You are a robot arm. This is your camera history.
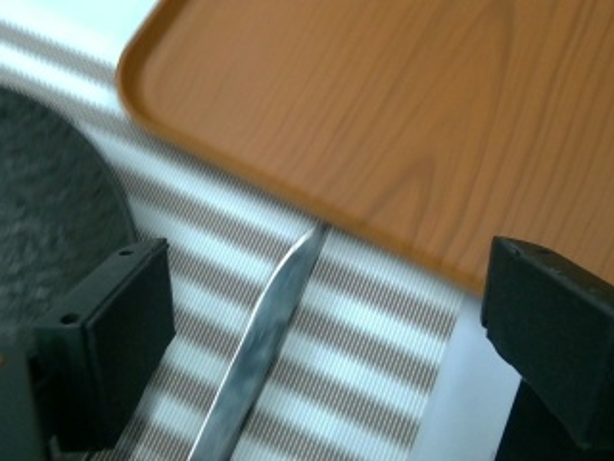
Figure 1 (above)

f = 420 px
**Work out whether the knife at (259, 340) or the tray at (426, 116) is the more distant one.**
tray

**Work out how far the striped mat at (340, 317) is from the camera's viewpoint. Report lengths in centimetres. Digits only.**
18.0

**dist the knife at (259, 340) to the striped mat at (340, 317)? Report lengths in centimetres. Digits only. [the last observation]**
3.6

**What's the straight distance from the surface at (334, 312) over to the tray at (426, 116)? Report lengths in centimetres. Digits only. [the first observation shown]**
10.2

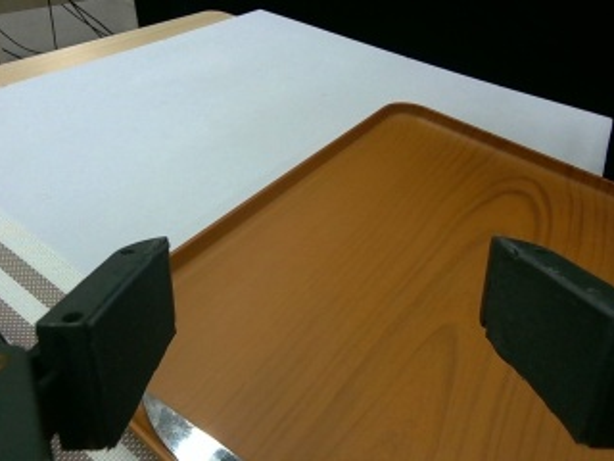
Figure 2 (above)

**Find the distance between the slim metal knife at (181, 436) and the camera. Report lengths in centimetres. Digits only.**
18.0

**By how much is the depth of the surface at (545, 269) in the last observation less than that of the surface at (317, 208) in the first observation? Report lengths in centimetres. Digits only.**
10.1

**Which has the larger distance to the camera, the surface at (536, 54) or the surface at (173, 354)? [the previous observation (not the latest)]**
surface at (536, 54)

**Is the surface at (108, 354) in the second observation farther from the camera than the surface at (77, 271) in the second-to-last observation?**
no

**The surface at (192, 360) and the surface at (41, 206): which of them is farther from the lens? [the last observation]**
surface at (41, 206)

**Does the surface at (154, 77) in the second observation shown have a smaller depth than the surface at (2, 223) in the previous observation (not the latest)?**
no

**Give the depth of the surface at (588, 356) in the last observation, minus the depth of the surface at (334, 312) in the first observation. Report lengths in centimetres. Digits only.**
-11.0

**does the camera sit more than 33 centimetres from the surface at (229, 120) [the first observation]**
no

